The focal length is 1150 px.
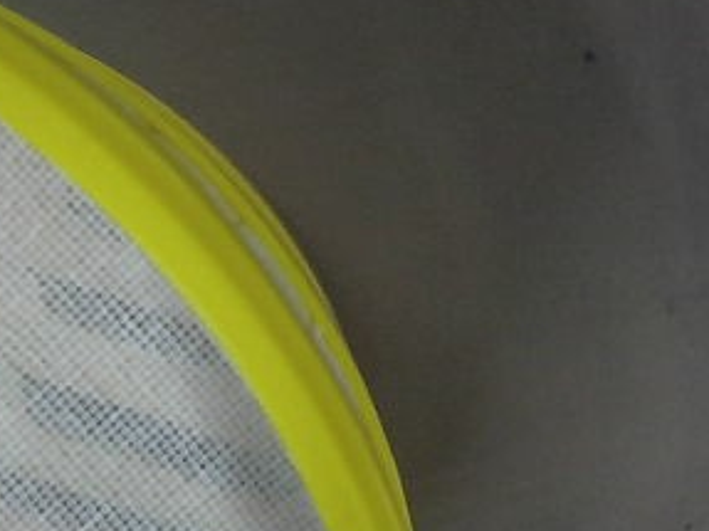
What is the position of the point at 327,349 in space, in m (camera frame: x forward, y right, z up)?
(0.135, -0.003, -0.010)

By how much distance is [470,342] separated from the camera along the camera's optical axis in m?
0.258

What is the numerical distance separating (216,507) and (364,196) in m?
0.113

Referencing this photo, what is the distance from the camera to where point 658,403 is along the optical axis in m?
0.260

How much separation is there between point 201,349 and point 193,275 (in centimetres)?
2.9

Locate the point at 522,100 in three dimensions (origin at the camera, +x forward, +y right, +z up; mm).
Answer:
(253, 36, 36)

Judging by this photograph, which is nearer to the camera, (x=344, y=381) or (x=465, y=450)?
(x=344, y=381)

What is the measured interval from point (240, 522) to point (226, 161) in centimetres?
10.7

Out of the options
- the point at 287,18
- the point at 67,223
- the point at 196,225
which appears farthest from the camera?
the point at 287,18

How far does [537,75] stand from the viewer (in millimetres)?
252

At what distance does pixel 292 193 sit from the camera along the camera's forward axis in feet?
0.831

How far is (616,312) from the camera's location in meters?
0.258

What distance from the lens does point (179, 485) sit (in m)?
0.156

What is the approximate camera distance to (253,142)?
252mm

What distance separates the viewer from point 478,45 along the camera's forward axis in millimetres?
251

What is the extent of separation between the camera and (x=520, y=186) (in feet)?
0.835

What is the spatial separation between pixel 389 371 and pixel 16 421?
0.114 meters

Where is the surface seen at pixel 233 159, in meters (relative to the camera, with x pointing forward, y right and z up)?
(0.252, -0.027, 0.023)

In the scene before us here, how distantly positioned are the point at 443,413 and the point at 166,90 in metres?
0.094

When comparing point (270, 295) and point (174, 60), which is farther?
point (174, 60)

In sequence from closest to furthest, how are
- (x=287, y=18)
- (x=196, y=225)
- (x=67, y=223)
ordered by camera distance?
(x=196, y=225) → (x=67, y=223) → (x=287, y=18)

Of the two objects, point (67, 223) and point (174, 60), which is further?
point (174, 60)

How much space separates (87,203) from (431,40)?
119 millimetres
